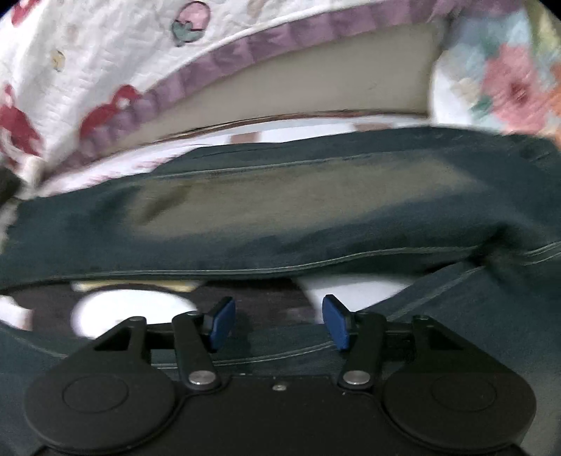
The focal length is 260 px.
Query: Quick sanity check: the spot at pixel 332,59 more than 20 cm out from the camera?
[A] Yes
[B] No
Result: A
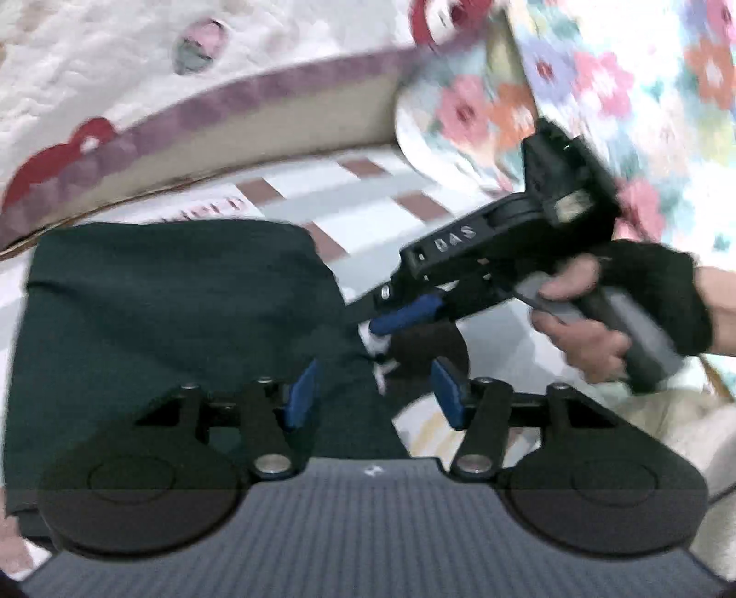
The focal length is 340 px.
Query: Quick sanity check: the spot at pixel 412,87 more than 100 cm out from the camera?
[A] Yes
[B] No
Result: B
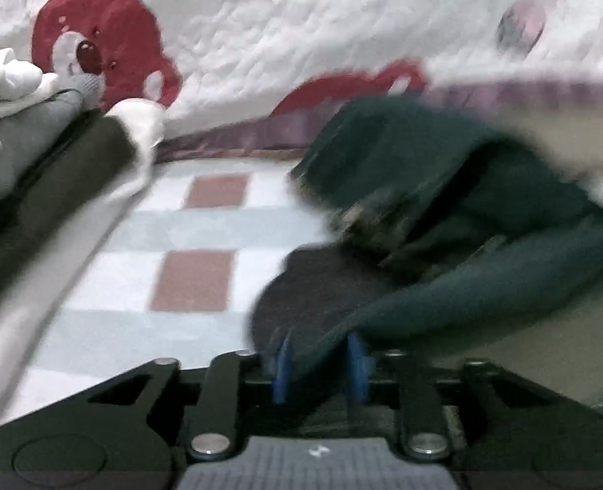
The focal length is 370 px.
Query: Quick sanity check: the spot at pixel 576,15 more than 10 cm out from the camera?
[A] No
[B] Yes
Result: B
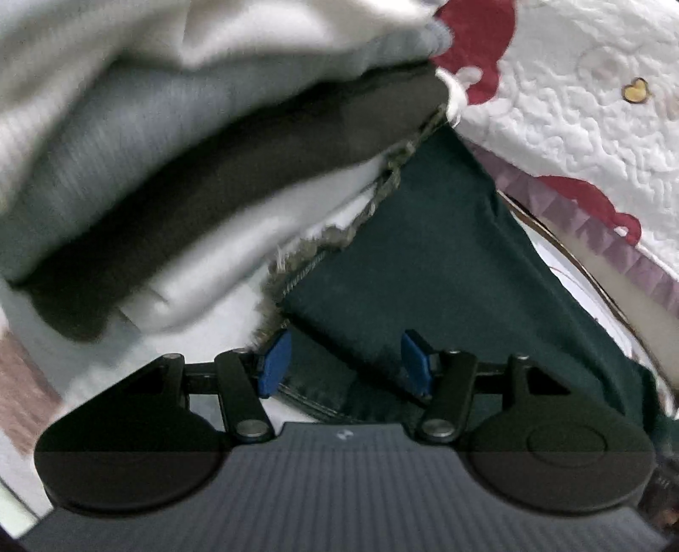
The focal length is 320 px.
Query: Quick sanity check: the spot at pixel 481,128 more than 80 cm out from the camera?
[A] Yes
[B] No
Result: B
